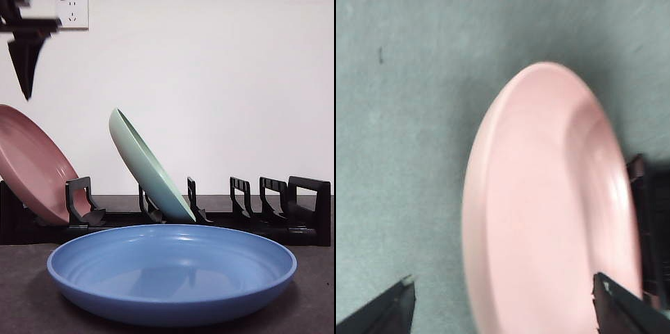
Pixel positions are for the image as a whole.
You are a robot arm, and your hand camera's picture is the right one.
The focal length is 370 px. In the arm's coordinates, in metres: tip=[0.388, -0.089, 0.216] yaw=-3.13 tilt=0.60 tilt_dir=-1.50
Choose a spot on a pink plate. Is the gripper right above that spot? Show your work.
Pink plate: pixel (547, 221)
Going straight down, the gripper lands at: (513, 286)
Offset right in the image ~ 0.022 m
Offset up in the image ~ 0.043 m
Image right, in the arm's axes = (cos(yaw), sin(yaw)) = (cos(-3.13), sin(-3.13)) = (-1.000, -0.012)
Image up, in the arm's axes = (-sin(yaw), cos(yaw)) = (0.012, -1.000)
Move = offset right * image right + offset up * image up = 0.022 * (-1.000, -0.012) + 0.043 * (0.012, -1.000) = (-0.021, -0.043) m
New position = tip + move = (0.388, -0.089) + (-0.021, -0.043) = (0.367, -0.132) m
Length of the move = sqrt((-0.021)**2 + (-0.043)**2) = 0.048 m
Lined up (within 0.02 m)? 0.048 >= 0.02, so no
